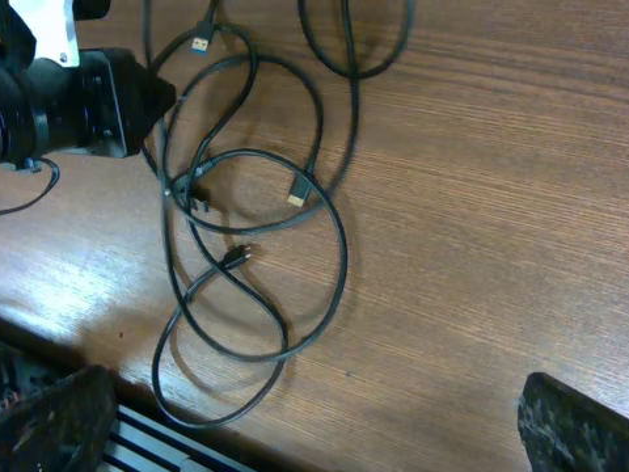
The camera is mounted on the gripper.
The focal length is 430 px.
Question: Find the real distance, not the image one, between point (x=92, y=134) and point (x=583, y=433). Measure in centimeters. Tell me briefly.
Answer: The distance of point (x=92, y=134) from point (x=583, y=433) is about 29.6 cm.

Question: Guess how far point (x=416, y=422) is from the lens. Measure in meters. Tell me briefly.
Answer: From the viewpoint of this photo, point (x=416, y=422) is 0.311 m away.

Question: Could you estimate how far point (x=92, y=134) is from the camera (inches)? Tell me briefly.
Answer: Seen from the camera, point (x=92, y=134) lies at a depth of 10.9 in.

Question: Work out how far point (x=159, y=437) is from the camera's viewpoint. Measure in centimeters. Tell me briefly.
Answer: Relative to the camera, point (x=159, y=437) sits at a depth of 36.5 cm.

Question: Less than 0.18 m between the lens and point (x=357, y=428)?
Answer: No.

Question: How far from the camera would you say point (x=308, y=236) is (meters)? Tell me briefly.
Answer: In camera coordinates, point (x=308, y=236) has a depth of 0.348 m.

